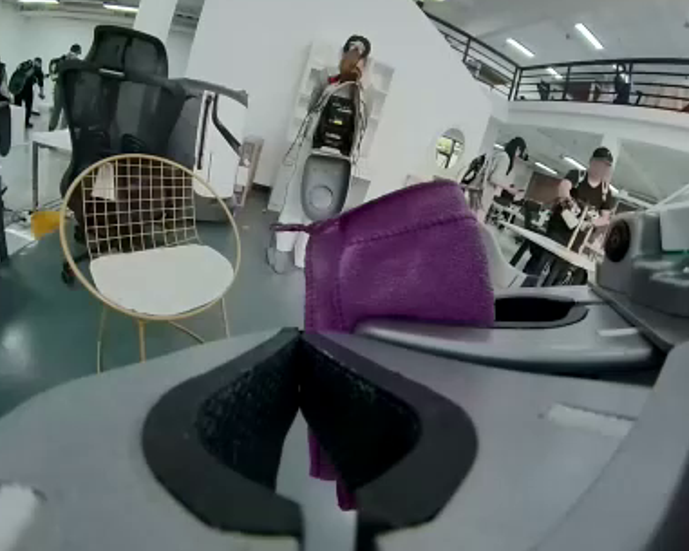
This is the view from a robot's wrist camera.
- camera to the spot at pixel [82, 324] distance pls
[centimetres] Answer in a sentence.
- The z-distance from the camera to the spot at pixel [82, 324] is 82.6 centimetres.
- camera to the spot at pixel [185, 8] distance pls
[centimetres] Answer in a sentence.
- The z-distance from the camera to the spot at pixel [185, 8] is 261.5 centimetres.
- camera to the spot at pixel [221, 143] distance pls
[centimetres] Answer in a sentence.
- The z-distance from the camera to the spot at pixel [221, 143] is 161.2 centimetres.
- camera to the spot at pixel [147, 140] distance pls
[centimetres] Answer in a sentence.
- The z-distance from the camera to the spot at pixel [147, 140] is 77.2 centimetres.
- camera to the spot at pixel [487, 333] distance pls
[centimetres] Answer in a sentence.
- The z-distance from the camera to the spot at pixel [487, 333] is 10.4 centimetres.
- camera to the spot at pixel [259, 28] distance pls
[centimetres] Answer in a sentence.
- The z-distance from the camera to the spot at pixel [259, 28] is 198.3 centimetres.
